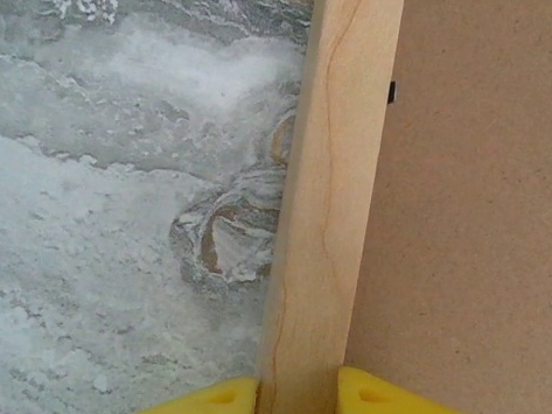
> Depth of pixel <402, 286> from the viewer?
Roughly 102 mm.
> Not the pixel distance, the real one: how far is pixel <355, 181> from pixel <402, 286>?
Roughly 29 mm.
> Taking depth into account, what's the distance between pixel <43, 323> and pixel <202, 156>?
Roughly 48 mm.
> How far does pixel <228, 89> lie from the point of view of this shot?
Roughly 99 mm.
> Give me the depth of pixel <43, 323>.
Roughly 94 mm.
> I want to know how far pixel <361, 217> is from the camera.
Roughly 91 mm.
